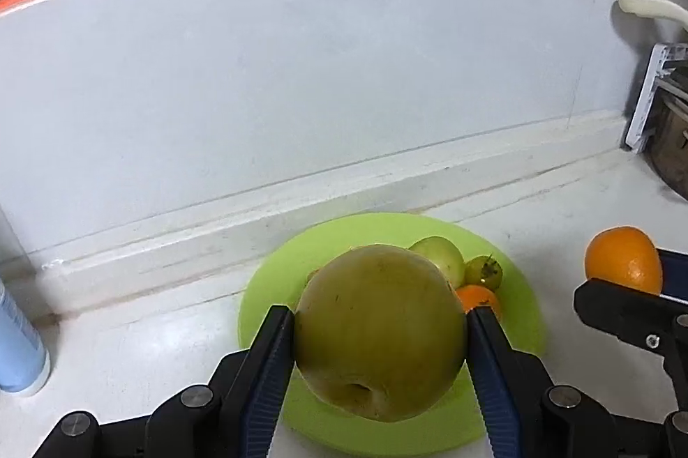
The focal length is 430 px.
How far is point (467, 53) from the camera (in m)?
0.357
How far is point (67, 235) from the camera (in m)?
0.271
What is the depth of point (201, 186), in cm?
31.1
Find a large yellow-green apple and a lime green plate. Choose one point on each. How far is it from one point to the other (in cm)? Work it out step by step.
Large yellow-green apple: pixel (380, 332), depth: about 9.7 cm
Lime green plate: pixel (272, 291), depth: about 30.9 cm
Offset across the image: about 8.7 cm
Depth offset = 30.9 - 9.7 = 21.2 cm
Straight-line distance = sqrt(offset across the image^2 + depth offset^2) = sqrt(8.7^2 + 21.2^2) = 22.9 cm
